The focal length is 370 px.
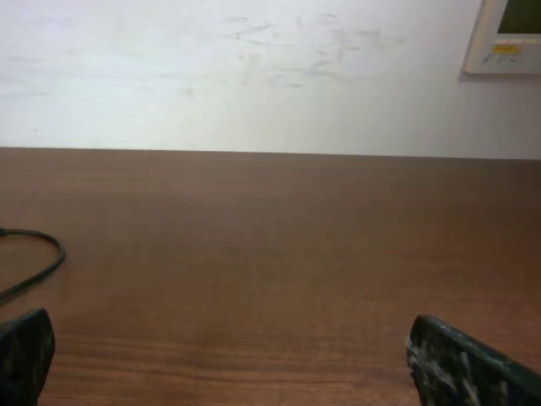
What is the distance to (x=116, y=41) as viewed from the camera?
52.6cm

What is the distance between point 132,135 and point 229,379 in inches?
18.16

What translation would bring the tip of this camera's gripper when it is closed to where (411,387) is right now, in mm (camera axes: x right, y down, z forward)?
(111, 99, 180)

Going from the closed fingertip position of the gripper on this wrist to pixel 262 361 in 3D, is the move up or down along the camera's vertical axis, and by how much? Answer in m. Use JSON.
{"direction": "down", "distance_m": 0.087}

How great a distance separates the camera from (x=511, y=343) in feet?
1.044

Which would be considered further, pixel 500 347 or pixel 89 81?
pixel 89 81

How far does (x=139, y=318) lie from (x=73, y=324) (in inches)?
2.14

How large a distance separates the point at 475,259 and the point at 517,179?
0.259 meters

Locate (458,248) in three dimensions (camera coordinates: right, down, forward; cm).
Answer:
(20.7, 5.1, 42.9)

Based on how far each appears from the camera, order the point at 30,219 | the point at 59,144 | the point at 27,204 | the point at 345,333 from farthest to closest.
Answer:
the point at 59,144 → the point at 27,204 → the point at 30,219 → the point at 345,333

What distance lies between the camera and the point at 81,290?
1.069 ft

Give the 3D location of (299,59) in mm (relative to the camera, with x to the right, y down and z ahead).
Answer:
(42, -218, 560)

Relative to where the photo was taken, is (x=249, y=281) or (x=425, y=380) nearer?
(x=425, y=380)

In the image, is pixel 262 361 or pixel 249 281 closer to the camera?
pixel 262 361

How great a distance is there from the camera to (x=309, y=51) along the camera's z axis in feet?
1.821

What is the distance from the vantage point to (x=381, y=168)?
23.85 inches

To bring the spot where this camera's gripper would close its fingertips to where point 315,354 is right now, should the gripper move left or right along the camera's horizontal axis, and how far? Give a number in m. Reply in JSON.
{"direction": "right", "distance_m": 0.044}

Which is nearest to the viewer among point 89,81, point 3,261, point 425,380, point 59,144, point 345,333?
point 425,380

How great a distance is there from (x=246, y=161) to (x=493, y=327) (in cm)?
39.4

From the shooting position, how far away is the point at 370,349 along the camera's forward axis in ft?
0.985

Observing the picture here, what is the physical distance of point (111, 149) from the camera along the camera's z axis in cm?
61.1

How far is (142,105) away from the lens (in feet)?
1.891

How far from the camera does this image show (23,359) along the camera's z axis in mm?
75

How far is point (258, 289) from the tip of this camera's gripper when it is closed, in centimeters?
25.9

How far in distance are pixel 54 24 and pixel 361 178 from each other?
513mm

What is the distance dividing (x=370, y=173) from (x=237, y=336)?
37.4 cm

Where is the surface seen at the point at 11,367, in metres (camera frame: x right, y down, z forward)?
(-0.055, 0.035, 0.072)
